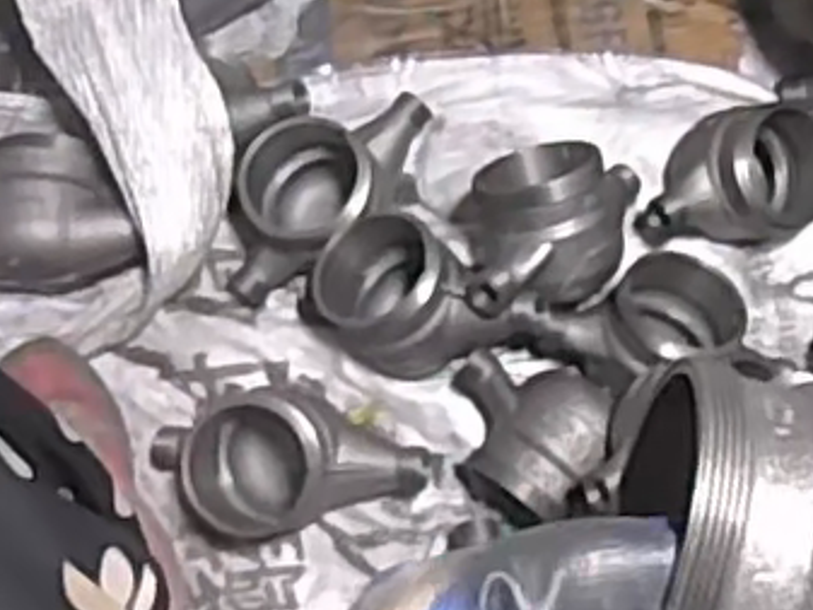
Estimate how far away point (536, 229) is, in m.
0.81
